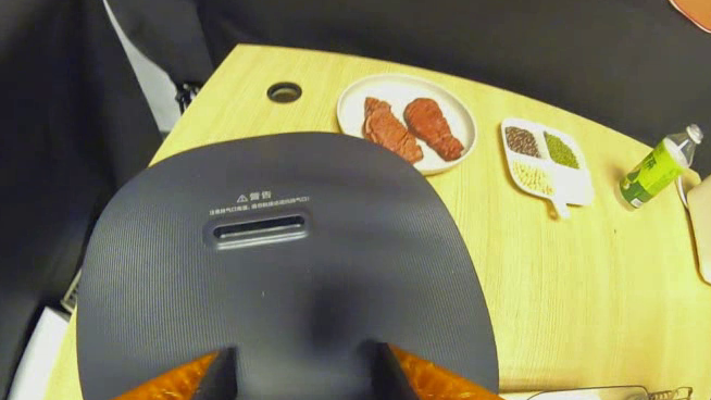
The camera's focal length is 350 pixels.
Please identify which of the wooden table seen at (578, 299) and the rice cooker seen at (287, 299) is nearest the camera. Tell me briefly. The rice cooker, it seems.
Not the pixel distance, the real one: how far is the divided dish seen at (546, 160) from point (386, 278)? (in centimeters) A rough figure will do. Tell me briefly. Best guess: 44 centimetres.
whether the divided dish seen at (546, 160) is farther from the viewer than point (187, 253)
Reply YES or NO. YES
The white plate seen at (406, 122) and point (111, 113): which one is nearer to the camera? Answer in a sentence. The white plate seen at (406, 122) is closer to the camera.
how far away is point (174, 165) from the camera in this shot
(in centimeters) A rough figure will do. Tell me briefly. Approximately 18 centimetres.
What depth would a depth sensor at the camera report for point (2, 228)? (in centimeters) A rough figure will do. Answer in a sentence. I'd estimate 45 centimetres.
